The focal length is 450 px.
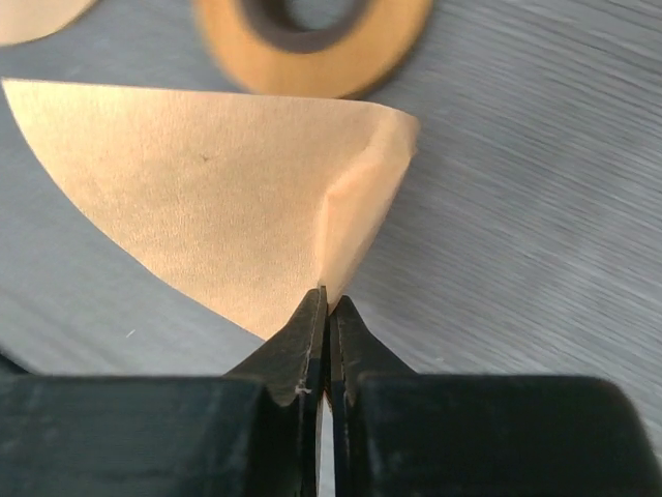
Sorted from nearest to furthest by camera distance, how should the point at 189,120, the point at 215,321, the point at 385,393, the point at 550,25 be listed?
the point at 385,393 → the point at 189,120 → the point at 550,25 → the point at 215,321

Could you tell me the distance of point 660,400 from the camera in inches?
7.34

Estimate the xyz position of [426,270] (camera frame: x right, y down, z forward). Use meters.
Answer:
(0.044, 0.010, 0.204)

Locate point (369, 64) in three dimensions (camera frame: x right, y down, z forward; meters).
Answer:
(0.015, -0.072, 0.175)

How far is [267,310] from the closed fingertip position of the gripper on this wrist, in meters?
0.022

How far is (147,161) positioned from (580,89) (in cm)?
16.6

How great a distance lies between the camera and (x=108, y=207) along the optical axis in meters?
0.130

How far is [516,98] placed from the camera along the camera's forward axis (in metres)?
0.185

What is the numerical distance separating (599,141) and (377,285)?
0.365 feet

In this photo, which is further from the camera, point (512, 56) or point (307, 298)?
point (512, 56)

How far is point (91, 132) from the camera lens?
11.8cm

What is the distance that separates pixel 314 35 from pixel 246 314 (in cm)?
11.3

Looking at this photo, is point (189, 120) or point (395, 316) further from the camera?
point (395, 316)

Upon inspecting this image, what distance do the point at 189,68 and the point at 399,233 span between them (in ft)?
0.429

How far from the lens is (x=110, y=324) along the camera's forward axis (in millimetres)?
255

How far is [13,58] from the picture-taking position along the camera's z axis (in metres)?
0.246

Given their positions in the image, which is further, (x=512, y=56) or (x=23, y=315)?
(x=23, y=315)

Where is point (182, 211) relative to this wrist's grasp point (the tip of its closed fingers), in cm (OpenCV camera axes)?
(-4.2, -2.8, -1.9)

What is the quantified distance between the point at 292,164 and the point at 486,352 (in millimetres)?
135

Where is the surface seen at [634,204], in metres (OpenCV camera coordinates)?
(0.124, -0.018, 0.179)

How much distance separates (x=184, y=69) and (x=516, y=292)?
0.190 meters

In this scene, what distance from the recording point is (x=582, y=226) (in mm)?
185

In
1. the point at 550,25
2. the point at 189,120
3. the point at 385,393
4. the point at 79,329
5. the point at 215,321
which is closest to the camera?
the point at 385,393

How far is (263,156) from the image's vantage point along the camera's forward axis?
120 millimetres

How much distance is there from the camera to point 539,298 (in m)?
0.193

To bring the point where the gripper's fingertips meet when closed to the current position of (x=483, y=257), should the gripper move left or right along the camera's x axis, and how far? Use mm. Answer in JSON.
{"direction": "right", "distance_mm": 69}

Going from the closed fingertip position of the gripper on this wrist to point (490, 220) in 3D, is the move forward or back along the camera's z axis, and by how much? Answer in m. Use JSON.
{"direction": "forward", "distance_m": 0.045}
